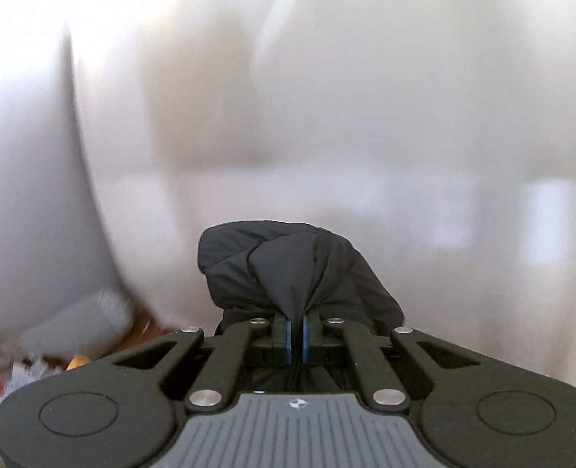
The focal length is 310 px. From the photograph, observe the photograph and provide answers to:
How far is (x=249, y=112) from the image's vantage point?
37.5cm

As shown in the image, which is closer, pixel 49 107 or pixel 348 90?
pixel 348 90

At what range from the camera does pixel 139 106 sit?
49.8 cm

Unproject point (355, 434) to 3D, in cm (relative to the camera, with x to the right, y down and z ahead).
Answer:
(1.2, 3.5, 4.5)

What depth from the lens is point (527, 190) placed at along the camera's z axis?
0.716 ft

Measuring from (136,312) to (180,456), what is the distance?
3.028 feet

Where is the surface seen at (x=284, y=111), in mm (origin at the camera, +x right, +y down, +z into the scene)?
(-5, -144, 346)

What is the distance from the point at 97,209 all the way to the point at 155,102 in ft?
1.509

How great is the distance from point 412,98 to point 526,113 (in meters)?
0.111

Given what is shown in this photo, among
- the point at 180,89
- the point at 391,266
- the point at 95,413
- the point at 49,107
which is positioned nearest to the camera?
the point at 95,413

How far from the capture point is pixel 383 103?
0.277m

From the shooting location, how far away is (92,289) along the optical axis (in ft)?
2.587

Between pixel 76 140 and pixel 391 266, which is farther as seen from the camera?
pixel 76 140

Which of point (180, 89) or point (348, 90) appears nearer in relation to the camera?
point (348, 90)

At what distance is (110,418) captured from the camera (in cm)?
4.4

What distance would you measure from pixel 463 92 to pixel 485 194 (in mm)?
97

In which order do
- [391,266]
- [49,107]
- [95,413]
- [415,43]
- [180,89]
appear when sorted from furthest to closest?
[49,107] → [180,89] → [391,266] → [415,43] → [95,413]

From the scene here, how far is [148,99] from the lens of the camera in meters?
0.477

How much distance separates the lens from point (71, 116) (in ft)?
2.235

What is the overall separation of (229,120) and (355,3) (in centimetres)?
22.4

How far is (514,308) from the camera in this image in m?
0.255

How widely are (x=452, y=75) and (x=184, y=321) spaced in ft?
2.354

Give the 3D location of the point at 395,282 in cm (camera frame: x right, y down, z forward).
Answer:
(12.3, 5.6, 33.9)
